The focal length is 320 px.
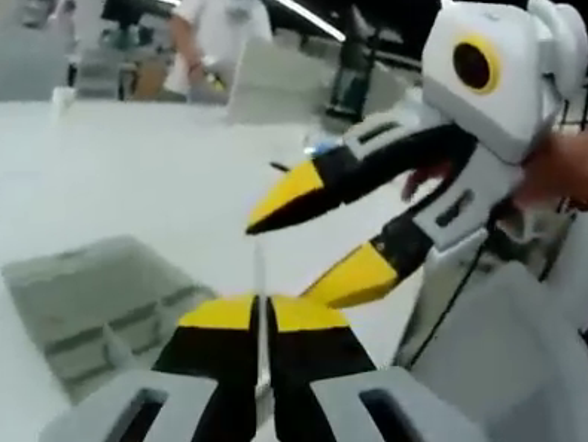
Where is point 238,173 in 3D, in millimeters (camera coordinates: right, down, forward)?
(-127, -109, 717)

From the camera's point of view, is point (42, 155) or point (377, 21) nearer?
point (42, 155)

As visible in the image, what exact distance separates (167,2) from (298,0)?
7.352 ft

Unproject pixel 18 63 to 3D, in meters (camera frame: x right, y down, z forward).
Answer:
(-1.014, -0.531, 0.723)

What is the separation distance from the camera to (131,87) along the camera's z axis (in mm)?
3582

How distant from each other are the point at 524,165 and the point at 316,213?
0.12m

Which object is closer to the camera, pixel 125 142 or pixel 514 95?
pixel 514 95

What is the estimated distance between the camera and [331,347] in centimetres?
8.1

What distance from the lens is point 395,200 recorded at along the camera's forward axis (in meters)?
0.87

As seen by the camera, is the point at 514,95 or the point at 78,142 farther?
the point at 78,142

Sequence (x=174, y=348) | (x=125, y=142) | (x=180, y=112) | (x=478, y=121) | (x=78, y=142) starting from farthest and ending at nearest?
(x=180, y=112) → (x=125, y=142) → (x=78, y=142) → (x=478, y=121) → (x=174, y=348)

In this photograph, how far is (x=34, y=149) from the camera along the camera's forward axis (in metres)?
0.47

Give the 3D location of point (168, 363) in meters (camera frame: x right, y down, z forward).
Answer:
(-0.030, 0.038, 0.070)

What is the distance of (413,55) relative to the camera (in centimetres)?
477.6

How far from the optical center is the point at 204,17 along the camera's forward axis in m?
1.31

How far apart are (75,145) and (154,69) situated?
3.89m

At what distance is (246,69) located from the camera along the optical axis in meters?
1.11

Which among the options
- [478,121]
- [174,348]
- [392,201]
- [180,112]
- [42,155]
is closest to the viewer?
[174,348]

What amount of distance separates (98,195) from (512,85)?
0.52 metres

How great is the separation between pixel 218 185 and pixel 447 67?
0.54 m

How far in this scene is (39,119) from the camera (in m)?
0.62

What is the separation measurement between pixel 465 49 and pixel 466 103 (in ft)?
0.09

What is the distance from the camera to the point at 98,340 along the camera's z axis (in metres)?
0.20
